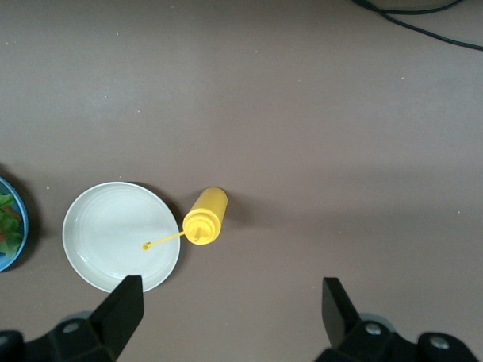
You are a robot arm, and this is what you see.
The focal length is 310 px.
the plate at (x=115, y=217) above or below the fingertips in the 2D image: Above.
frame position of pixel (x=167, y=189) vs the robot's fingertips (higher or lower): Higher.
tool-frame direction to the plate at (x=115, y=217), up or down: Down.
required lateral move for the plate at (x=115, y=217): Left.
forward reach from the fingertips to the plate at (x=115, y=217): 356 millimeters.
